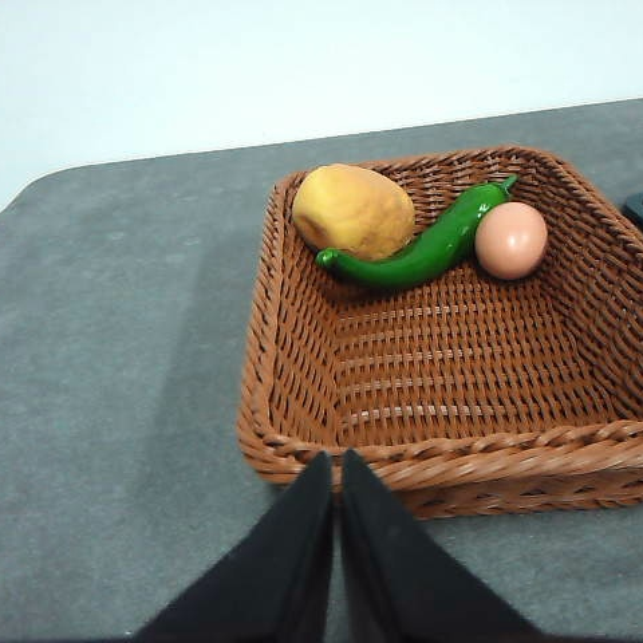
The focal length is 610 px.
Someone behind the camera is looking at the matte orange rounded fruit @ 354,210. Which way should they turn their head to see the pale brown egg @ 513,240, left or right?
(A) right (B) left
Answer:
A
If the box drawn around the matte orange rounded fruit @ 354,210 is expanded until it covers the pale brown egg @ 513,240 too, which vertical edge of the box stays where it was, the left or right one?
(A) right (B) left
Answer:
B
